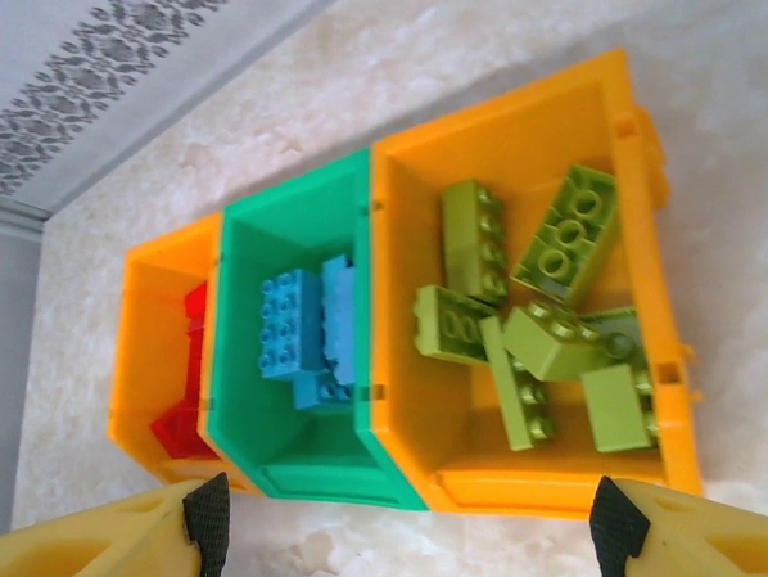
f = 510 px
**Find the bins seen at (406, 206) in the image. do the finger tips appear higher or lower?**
Lower.

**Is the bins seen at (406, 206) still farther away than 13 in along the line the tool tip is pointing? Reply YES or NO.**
NO.

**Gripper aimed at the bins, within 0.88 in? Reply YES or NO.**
YES.

